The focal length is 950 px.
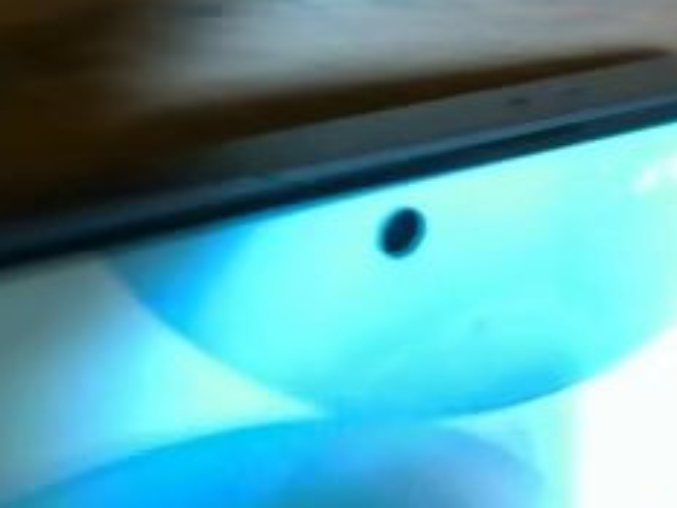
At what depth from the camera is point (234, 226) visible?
0.07m

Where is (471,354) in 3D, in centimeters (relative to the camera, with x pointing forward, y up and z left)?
(7.7, -0.8, -1.0)

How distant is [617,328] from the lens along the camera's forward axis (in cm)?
8.2

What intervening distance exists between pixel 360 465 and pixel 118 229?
0.03 metres

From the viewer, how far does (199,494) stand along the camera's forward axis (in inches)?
2.87

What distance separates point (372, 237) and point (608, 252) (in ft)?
0.07

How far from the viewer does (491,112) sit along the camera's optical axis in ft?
0.25

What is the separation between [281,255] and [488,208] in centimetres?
1.6

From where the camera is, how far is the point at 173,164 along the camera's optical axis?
0.07 m

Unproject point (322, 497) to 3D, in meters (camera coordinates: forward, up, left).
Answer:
(0.077, -0.020, 0.001)

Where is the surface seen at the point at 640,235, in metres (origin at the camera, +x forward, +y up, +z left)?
(0.079, 0.001, -0.023)

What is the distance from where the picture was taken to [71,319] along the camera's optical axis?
0.212ft

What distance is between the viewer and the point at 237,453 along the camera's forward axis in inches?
2.86

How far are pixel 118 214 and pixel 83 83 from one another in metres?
0.01

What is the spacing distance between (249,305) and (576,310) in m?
0.03

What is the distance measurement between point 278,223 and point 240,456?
1.9cm

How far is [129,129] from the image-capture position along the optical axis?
0.241ft

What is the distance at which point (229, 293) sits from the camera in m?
0.07
